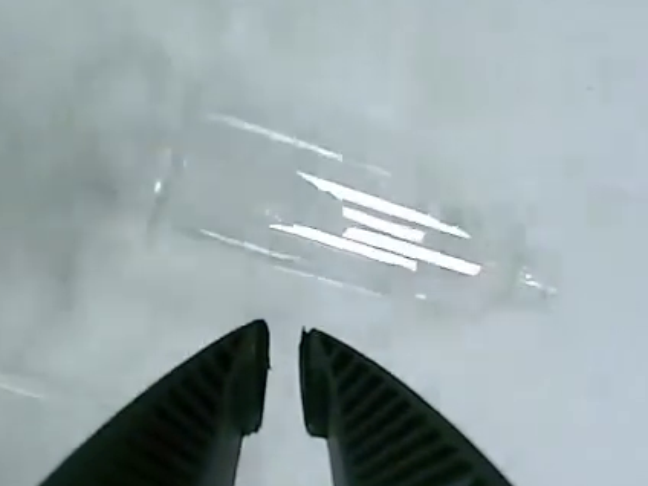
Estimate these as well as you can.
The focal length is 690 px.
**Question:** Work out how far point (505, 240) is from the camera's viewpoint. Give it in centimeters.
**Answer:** 21.8 cm

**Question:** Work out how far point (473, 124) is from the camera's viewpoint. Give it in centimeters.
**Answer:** 21.4 cm

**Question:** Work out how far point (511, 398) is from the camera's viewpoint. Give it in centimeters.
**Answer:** 22.0 cm

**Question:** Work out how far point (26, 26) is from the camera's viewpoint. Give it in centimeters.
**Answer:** 17.7 cm

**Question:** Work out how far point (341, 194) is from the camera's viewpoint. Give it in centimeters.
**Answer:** 20.2 cm

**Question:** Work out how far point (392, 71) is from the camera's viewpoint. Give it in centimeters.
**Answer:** 20.6 cm

